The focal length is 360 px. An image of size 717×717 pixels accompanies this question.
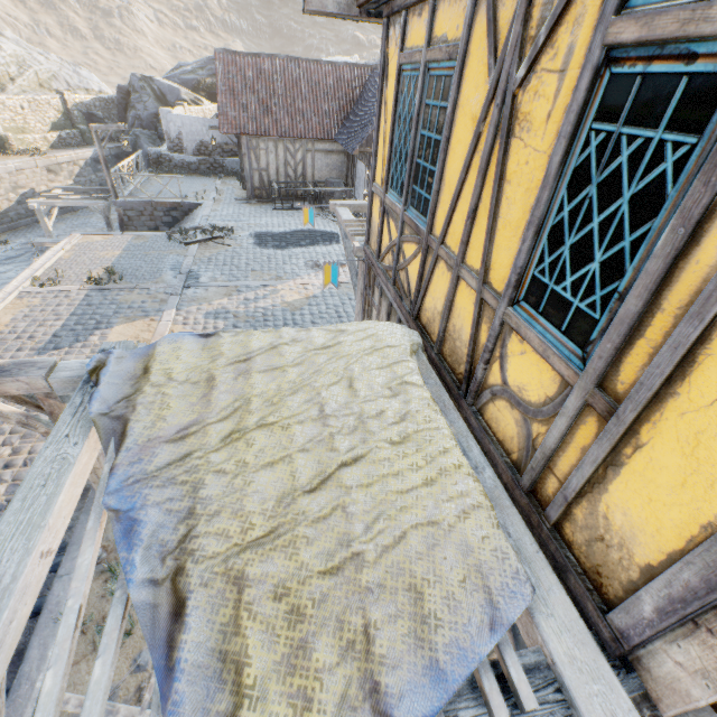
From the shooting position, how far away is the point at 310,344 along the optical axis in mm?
3467

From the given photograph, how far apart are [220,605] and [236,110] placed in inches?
804

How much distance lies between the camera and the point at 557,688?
1.67 meters

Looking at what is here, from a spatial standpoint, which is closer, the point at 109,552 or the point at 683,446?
the point at 683,446

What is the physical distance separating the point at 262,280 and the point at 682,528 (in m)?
11.3

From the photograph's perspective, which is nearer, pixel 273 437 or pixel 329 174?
pixel 273 437

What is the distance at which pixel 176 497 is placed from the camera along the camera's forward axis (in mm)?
2139

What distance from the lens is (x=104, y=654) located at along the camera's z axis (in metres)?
1.60

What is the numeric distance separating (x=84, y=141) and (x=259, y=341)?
115ft

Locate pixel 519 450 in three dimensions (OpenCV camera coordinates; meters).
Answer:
(1.09, 0.63, 2.44)

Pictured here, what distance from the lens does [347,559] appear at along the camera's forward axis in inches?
75.5

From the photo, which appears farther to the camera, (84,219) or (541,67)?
(84,219)

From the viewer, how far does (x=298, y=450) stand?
2461 mm

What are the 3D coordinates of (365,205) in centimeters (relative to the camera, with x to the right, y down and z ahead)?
(17, -362, 849)

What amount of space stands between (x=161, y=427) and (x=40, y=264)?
1249cm

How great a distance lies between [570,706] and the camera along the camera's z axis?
1.62m

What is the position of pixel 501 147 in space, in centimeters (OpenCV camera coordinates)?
(94, -138, 235)

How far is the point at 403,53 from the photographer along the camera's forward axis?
12.4 ft

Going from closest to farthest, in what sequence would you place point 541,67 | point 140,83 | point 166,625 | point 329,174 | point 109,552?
point 166,625, point 541,67, point 109,552, point 329,174, point 140,83

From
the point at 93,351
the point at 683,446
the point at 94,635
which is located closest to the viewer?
the point at 683,446

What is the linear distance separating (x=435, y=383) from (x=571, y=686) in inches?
81.9

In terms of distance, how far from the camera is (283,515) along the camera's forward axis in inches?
82.0

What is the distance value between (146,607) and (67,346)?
8.54 metres
